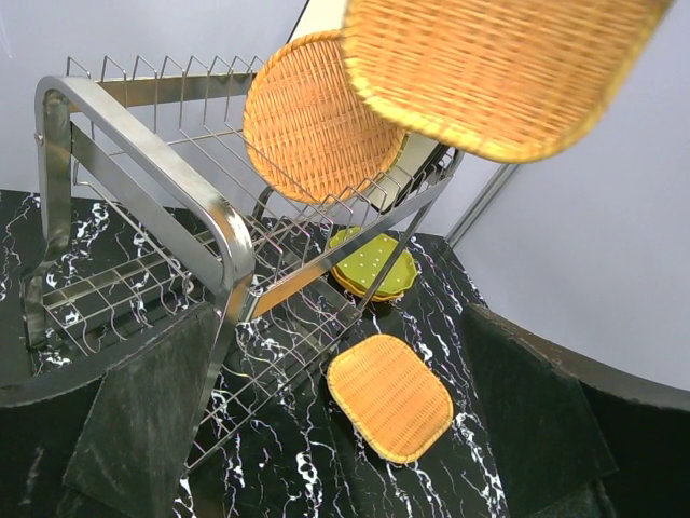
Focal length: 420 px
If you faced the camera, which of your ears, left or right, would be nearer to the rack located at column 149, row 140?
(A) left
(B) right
B

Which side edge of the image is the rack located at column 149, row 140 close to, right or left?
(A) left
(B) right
A

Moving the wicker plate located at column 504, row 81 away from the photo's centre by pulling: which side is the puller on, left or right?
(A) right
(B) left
A

